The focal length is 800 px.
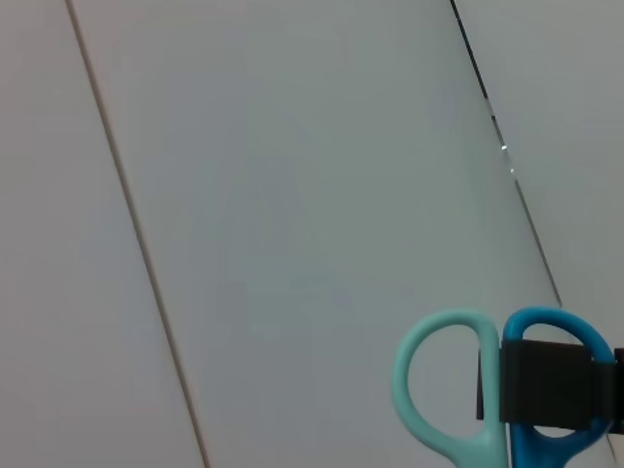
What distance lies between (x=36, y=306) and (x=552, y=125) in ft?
1.578

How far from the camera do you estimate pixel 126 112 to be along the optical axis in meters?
0.473

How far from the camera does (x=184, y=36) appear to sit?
0.520 meters

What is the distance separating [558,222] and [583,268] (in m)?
0.046

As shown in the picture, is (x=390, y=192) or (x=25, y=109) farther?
(x=390, y=192)

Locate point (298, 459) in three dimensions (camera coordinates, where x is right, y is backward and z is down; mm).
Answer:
(-8, -484, 135)

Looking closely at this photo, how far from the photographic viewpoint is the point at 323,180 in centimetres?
56.9

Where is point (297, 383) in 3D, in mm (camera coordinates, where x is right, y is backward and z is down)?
(-9, -499, 93)

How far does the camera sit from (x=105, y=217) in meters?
0.443

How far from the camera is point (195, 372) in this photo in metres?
0.453

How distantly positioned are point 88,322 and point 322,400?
0.534ft

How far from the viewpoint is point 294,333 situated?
0.510 metres

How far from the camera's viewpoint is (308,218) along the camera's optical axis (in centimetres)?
54.7

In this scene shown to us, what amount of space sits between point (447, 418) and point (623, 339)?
8.12 inches

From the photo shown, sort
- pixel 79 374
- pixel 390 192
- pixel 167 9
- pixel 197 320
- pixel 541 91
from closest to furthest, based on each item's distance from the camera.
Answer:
pixel 79 374 < pixel 197 320 < pixel 167 9 < pixel 390 192 < pixel 541 91

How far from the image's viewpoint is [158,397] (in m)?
0.434

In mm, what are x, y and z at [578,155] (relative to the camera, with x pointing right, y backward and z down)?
(232, -695, -68)

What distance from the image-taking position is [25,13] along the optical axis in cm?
44.8

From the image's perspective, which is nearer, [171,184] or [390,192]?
[171,184]

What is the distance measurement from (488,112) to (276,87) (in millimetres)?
259

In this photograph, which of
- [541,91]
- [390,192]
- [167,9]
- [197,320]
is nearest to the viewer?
[197,320]

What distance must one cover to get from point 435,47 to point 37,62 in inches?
15.02

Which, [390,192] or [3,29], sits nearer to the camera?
[3,29]
